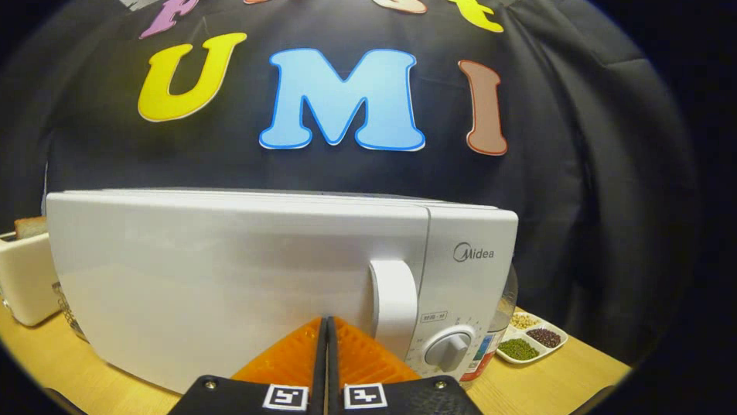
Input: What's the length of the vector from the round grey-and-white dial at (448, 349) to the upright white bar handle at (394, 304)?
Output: 74 mm
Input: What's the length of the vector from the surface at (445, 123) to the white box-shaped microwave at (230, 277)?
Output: 550 mm
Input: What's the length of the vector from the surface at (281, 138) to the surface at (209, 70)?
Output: 296 mm
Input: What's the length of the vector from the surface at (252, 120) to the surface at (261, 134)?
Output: 43 mm
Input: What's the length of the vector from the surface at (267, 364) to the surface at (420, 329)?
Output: 99 mm
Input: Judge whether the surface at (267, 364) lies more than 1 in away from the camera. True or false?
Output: true
